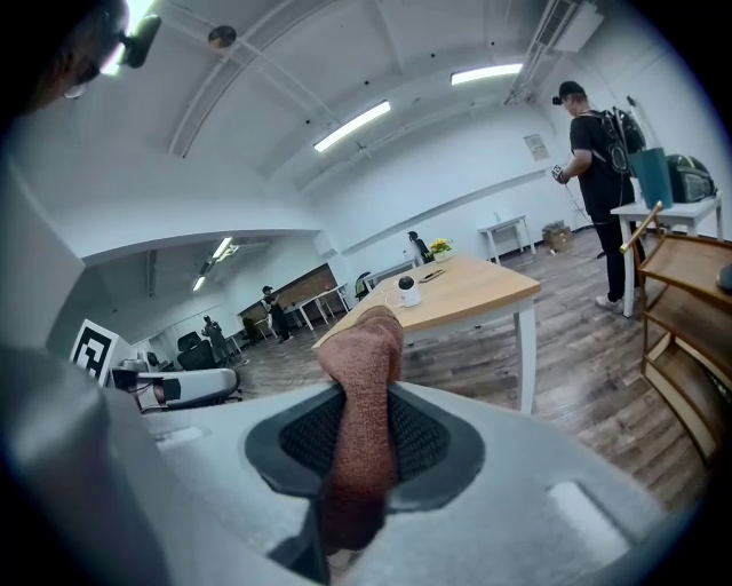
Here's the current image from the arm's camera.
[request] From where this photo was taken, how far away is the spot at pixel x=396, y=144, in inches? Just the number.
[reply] 112.8
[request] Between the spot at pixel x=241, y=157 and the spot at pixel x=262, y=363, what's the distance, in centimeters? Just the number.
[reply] 390.2
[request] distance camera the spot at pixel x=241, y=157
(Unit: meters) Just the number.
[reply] 2.011
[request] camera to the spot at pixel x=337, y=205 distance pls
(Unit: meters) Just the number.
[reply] 3.631
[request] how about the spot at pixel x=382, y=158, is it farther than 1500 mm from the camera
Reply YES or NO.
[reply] YES
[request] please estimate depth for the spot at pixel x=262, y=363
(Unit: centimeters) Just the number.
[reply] 319.8
